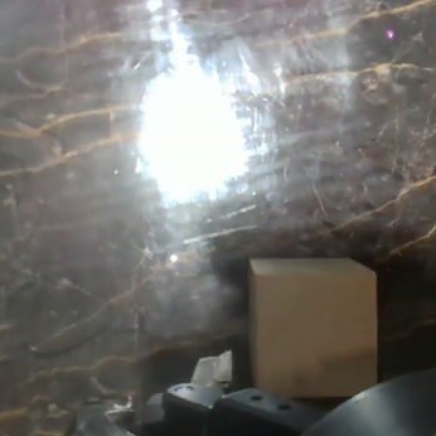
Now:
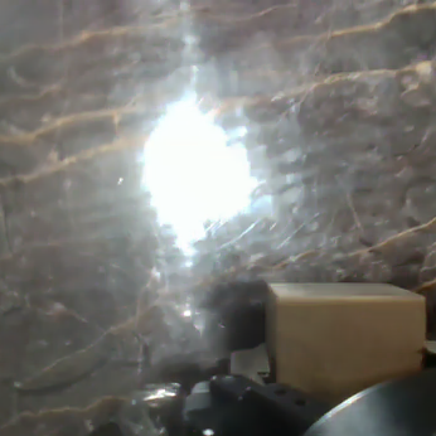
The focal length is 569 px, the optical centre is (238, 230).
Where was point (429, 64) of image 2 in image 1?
[387, 66]
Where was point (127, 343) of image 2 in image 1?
[125, 312]
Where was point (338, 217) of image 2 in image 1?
[305, 202]
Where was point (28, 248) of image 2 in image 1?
[38, 231]
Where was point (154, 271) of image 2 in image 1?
[146, 251]
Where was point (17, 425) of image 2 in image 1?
[33, 379]
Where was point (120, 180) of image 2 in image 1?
[115, 172]
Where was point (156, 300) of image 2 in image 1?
[149, 276]
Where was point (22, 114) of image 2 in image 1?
[28, 113]
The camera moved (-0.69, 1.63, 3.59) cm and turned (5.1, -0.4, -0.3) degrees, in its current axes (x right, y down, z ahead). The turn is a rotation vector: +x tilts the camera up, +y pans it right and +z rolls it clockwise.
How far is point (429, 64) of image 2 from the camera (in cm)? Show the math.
Match in image 1: (387, 66)
Lens distortion: small
Without the rotation = (387, 66) rotated by (-5.1, 0.4, 0.3) degrees = (389, 120)
Disparity in y = 120 - 64 = 56 px
Pixels from centre = 120 - 230 = -110 px
Depth = (focal length × move down - pixels from centre × move ahead) / disparity = (569 × 1.63 - (-110) × 3.59) / 56 = (927.47 - (-394.9)) / 56 = 1322.37 / 56 = 23.6 cm
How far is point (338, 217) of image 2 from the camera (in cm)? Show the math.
Match in image 1: (305, 202)
Lens distortion: small
Without the rotation = (305, 202) rotated by (-5.1, 0.4, 0.3) degrees = (309, 253)
Disparity in y = 253 - 217 = 36 px
Pixels from centre = 253 - 230 = 23 px
Depth = (focal length × move down - pixels from centre × move ahead) / disparity = (569 × 1.63 - 23 × 3.59) / 36 = (927.47 - 82.57) / 36 = 844.9 / 36 = 23.5 cm
